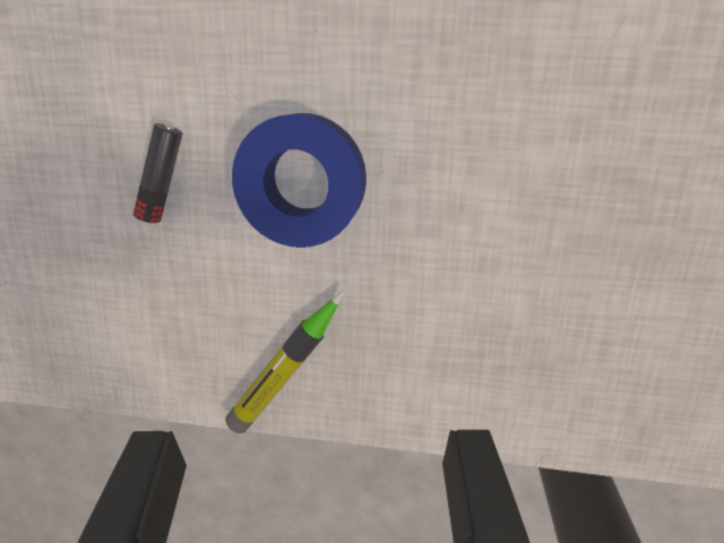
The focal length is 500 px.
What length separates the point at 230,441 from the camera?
45.47 inches

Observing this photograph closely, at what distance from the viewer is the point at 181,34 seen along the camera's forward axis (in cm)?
24.3

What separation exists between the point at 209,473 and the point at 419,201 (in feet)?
3.748

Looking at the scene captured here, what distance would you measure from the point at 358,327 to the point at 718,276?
0.598 ft

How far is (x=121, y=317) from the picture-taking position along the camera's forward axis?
302mm

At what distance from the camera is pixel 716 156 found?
227 millimetres

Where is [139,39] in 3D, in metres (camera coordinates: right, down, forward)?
(-0.109, -0.114, 0.247)

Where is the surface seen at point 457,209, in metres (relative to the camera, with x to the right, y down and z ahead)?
(0.048, -0.031, 0.252)

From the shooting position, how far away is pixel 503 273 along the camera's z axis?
0.260 m

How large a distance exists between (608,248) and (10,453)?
1.508 m

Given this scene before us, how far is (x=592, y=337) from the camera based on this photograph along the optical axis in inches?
10.41

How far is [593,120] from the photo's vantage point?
230mm

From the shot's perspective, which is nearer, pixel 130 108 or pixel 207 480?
pixel 130 108

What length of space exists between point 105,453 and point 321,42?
1.280m

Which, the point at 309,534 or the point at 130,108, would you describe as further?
the point at 309,534

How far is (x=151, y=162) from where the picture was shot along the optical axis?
252 mm

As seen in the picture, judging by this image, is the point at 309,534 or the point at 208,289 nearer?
the point at 208,289
